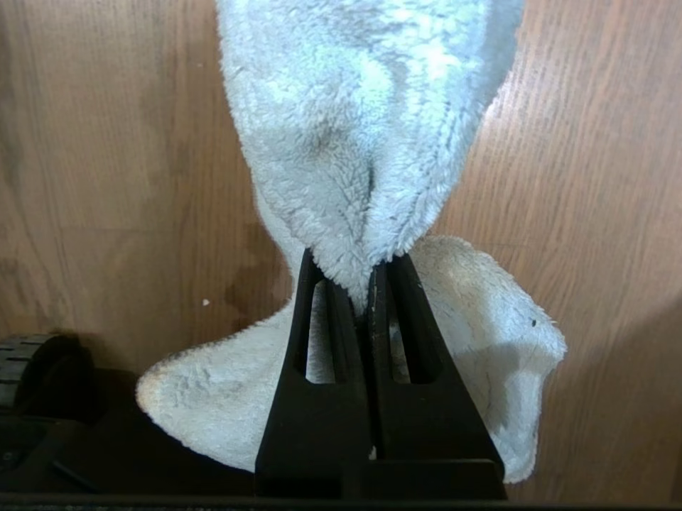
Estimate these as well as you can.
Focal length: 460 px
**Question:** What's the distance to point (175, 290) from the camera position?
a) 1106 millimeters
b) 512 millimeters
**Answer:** b)

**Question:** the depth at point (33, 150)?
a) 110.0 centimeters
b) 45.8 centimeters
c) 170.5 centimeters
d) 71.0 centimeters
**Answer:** b)

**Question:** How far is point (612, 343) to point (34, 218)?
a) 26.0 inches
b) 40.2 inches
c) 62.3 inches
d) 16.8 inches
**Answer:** a)

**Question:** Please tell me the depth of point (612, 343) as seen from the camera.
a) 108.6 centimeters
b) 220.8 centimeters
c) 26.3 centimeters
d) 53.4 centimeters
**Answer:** d)

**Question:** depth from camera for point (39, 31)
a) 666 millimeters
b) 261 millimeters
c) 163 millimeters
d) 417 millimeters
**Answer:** d)

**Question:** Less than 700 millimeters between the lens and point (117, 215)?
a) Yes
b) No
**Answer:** a)

